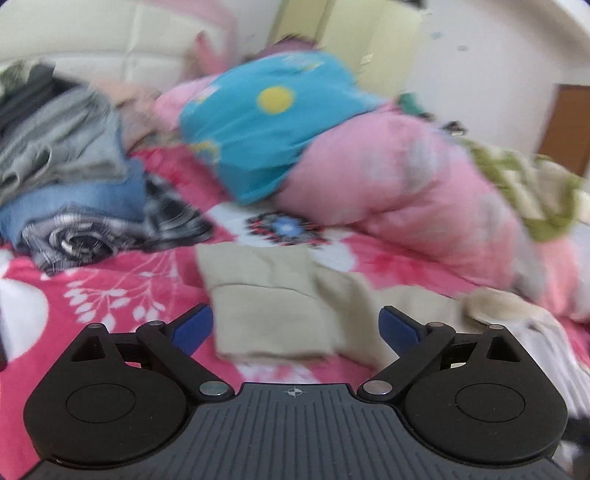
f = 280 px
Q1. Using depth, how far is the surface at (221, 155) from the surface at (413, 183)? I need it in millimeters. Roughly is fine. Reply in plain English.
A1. Roughly 328 mm in a straight line.

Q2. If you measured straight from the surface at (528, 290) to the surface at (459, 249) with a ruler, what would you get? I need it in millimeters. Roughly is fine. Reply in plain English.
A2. approx 254 mm

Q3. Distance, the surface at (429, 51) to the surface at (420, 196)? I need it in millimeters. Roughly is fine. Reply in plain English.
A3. I'd say 2260 mm.

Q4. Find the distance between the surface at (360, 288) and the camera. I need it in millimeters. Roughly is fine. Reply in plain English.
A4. About 298 mm.

